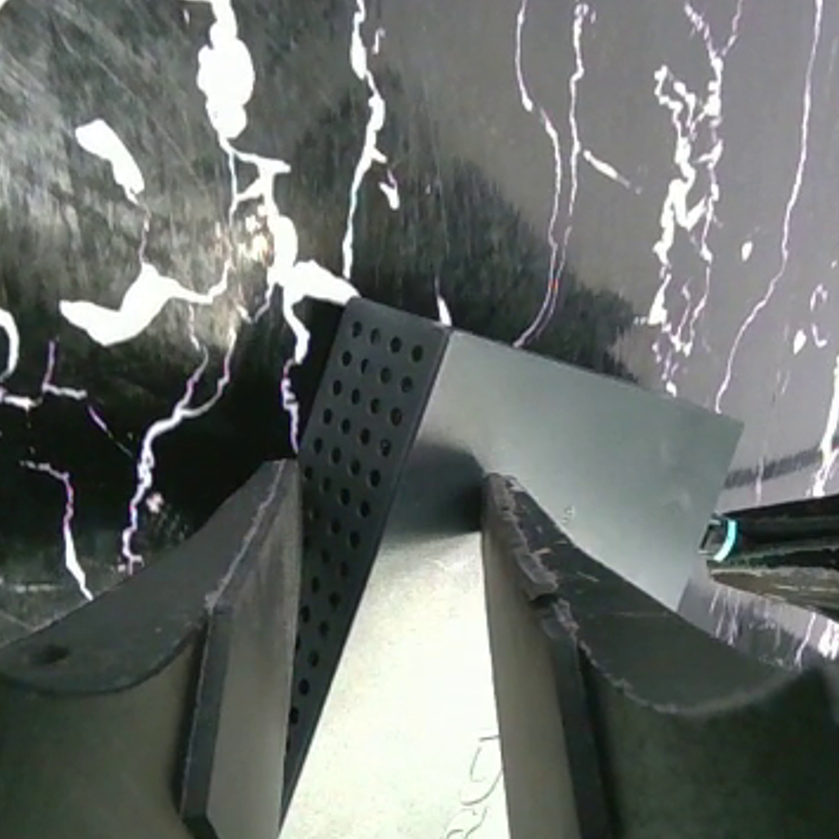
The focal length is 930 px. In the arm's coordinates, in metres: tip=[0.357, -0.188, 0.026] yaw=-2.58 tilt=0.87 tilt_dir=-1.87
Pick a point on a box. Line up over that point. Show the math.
Box: pixel (443, 613)
Spot straight below the gripper: (398, 501)
Offset right in the picture ≈ 0.002 m
Offset up in the picture ≈ -0.017 m
Picture right, in the arm's axes = (cos(yaw), sin(yaw)) = (cos(-2.58), sin(-2.58)) = (-0.846, -0.533)
Picture up, in the arm's axes = (-sin(yaw), cos(yaw)) = (0.533, -0.846)
Move = offset right · picture right + offset up · picture up = 0.002 · (-0.846, -0.533) + (-0.017) · (0.533, -0.846) = (-0.011, 0.013) m
Target = tip + move = (0.357, -0.188) + (-0.011, 0.013) = (0.346, -0.175) m
Distance to move = √((-0.011)² + 0.013²) = 0.017 m
Already lined up (within 0.02 m)? 0.017 < 0.02, so yes
